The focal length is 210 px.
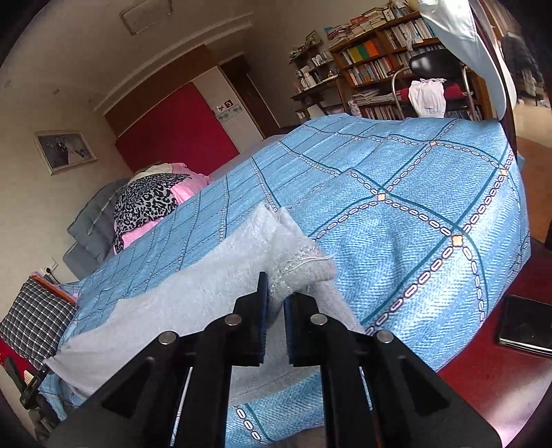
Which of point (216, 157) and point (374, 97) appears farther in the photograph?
point (216, 157)

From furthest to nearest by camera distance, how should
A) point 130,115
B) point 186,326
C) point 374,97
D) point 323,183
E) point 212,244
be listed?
1. point 130,115
2. point 374,97
3. point 212,244
4. point 323,183
5. point 186,326

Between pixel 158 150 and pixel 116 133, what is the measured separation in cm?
110.8

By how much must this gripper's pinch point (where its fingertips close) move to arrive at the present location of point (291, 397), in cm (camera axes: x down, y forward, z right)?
(10.8, 0.6, 1.4)

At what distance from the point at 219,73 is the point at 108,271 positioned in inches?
154.74

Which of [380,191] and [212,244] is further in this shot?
[212,244]

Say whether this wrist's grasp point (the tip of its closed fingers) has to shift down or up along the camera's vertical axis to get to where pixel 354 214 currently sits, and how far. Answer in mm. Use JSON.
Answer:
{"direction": "up", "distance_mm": 50}

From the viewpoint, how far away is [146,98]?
2.88 m

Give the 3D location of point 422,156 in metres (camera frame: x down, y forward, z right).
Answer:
(-0.102, 0.244, 0.219)

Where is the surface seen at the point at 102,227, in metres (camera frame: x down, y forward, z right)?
(0.014, 1.441, -1.527)

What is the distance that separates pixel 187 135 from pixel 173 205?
2642mm

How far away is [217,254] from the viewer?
316 millimetres

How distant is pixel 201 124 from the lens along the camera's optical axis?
3233mm

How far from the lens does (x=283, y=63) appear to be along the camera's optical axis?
10.073 ft

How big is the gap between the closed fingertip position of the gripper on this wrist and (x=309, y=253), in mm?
40

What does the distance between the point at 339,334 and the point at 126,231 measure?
1480mm

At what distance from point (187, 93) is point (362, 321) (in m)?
4.02

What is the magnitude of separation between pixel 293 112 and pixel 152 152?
294.0cm

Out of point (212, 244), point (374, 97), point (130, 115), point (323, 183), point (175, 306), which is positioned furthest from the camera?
point (130, 115)

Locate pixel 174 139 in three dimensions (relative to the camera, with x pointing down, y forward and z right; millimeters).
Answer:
(-1508, 3206, -1731)

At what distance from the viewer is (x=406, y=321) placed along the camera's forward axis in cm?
13.1

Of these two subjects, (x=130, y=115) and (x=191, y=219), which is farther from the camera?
(x=130, y=115)

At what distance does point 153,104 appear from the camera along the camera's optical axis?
297.1 cm

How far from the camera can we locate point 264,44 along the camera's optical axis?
305.1 centimetres

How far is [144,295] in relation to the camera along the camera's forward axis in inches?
14.61

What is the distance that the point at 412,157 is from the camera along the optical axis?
257 mm

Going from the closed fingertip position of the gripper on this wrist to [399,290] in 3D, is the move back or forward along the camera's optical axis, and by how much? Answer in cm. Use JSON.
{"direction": "forward", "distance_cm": 2.5}
